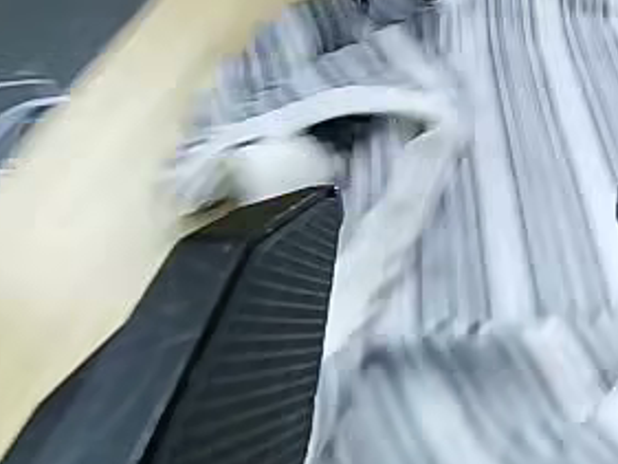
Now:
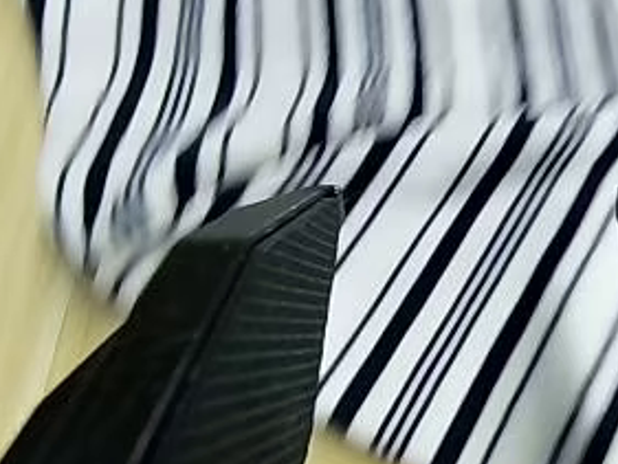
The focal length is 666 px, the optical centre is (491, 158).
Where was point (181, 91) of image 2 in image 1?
out of view
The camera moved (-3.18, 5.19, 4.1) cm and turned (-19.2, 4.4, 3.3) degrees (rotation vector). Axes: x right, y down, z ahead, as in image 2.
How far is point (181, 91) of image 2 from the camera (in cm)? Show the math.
Match in image 1: out of view, so can't triangulate
Depth by eye ≈ 12.8 cm
